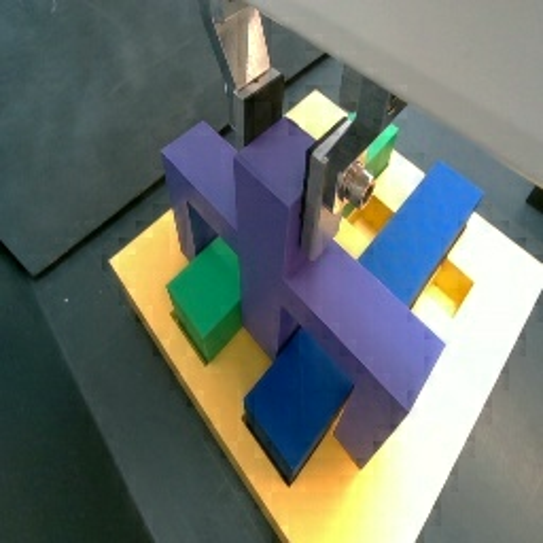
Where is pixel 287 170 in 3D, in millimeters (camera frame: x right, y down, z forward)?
(8, -29, 124)

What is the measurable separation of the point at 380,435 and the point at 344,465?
0.162ft

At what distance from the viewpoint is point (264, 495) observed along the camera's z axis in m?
0.18

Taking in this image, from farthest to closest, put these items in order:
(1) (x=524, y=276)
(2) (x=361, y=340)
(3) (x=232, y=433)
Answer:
(1) (x=524, y=276) → (3) (x=232, y=433) → (2) (x=361, y=340)

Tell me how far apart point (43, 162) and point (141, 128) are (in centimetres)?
8.9

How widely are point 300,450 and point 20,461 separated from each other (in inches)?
5.49

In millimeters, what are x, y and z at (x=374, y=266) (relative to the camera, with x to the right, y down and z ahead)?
(69, -4, 209)

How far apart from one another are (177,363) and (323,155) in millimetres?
149

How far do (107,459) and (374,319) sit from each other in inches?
7.86

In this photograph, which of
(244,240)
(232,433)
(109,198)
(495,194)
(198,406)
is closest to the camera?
(244,240)

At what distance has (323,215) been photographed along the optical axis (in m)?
0.12

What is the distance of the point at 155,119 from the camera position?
13.28 inches

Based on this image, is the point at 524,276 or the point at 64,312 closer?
the point at 524,276

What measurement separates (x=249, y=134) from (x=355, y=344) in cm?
7.7

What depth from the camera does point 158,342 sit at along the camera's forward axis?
0.764 ft

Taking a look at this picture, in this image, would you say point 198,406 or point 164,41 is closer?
point 198,406

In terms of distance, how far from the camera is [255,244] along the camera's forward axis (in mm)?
148

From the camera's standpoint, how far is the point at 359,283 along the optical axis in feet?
0.47

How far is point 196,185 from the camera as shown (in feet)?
0.58

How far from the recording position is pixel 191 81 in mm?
353

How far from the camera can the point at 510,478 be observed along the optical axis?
230mm

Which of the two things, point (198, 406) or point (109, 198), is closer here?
point (198, 406)

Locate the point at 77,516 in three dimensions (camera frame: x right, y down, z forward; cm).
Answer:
(-10.0, 9.7, 17.4)
